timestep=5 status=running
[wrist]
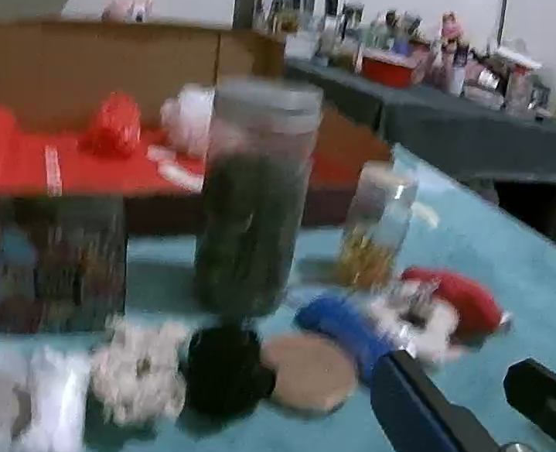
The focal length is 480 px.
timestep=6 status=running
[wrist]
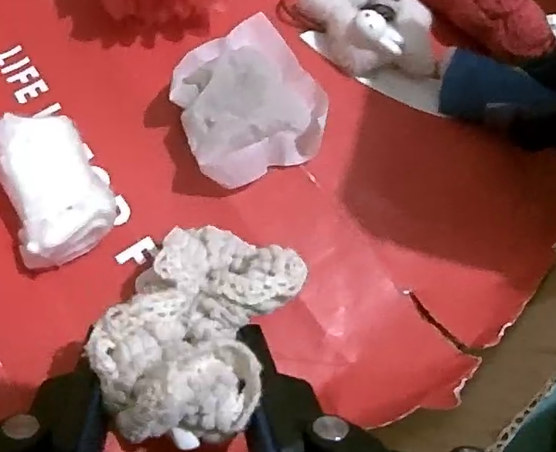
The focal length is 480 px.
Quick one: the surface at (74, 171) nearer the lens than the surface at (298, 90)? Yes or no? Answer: Yes
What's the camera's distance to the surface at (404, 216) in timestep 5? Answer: Around 29.6 centimetres
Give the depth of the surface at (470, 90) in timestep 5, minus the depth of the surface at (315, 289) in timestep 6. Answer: 123.7 centimetres
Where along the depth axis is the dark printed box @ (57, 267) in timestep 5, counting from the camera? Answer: Around 19.6 centimetres
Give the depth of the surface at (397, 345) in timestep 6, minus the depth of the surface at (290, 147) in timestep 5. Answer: -8.5 centimetres
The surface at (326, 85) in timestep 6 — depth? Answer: Around 17.4 centimetres
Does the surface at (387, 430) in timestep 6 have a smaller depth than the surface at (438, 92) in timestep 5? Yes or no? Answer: Yes
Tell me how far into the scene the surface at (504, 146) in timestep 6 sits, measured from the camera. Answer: Around 18.1 centimetres
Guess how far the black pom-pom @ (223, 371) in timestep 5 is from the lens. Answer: Around 18.3 centimetres
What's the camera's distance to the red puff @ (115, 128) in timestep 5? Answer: Around 42.8 centimetres
